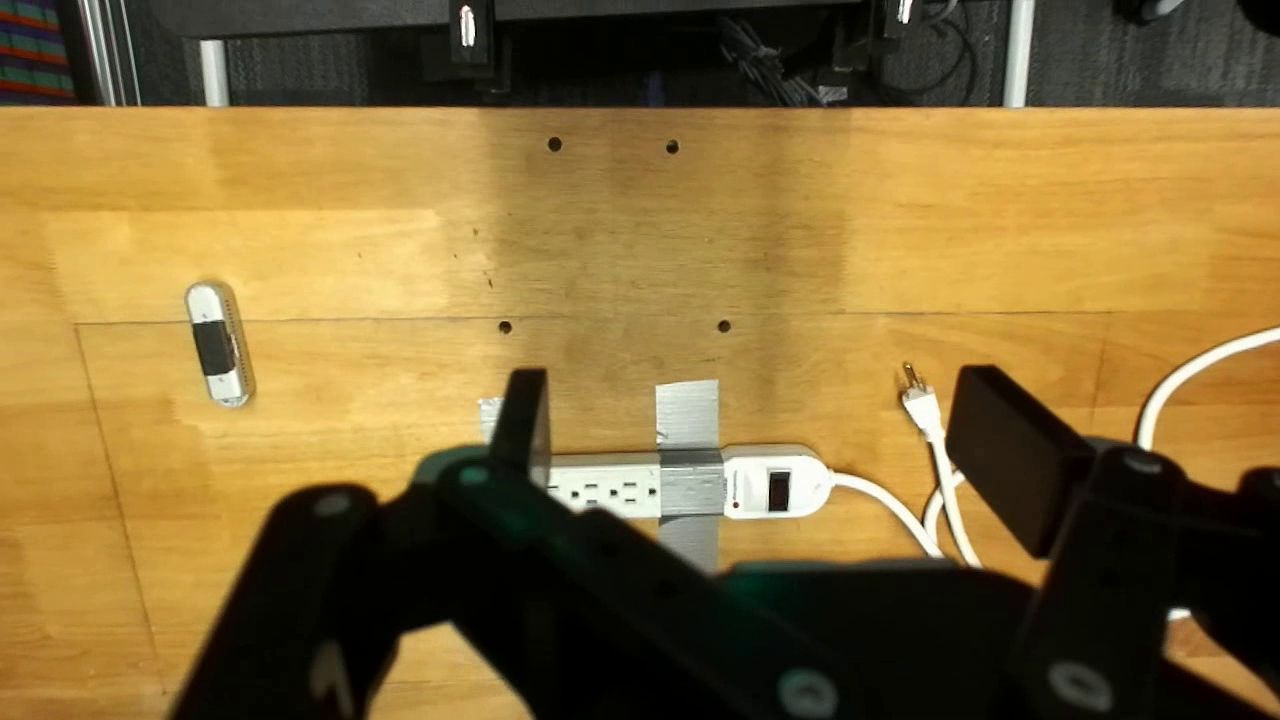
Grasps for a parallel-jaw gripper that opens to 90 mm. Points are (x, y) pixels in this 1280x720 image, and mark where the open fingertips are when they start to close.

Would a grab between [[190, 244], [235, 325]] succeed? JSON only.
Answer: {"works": false, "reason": "finger_hits_object"}

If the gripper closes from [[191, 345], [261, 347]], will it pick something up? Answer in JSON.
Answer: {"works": true}

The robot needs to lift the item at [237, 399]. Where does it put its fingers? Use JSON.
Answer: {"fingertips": [[185, 346], [266, 336]]}

